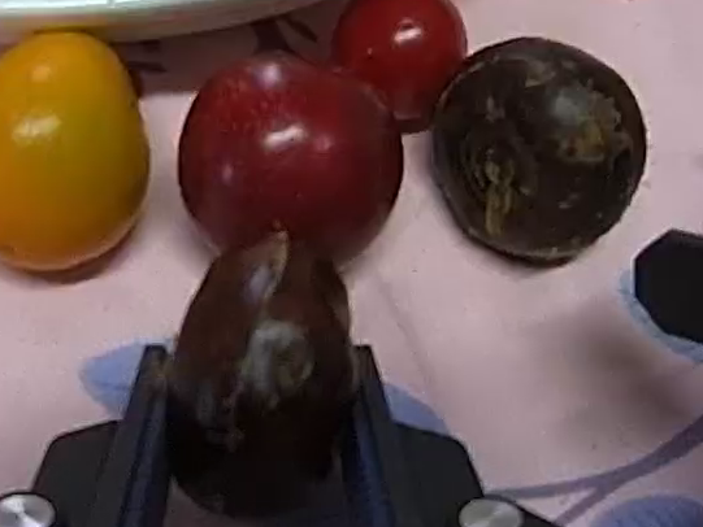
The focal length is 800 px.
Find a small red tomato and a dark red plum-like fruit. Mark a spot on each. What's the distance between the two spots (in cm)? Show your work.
Small red tomato: pixel (400, 47), depth ≈ 15.7 cm
Dark red plum-like fruit: pixel (290, 155), depth ≈ 12.9 cm
Difference across the image ≈ 3.2 cm
Depth difference = 15.7 - 12.9 = 2.8 cm
Distance = √(difference across the image² + depth difference²) = √(3.2² + 2.8²) = 4.3 cm
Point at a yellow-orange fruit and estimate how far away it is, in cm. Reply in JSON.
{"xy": [46, 151], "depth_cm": 13.0}
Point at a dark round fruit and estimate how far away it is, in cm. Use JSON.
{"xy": [539, 148], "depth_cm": 13.2}
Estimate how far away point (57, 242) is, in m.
0.134
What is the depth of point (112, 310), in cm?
14.5
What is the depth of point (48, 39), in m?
0.139
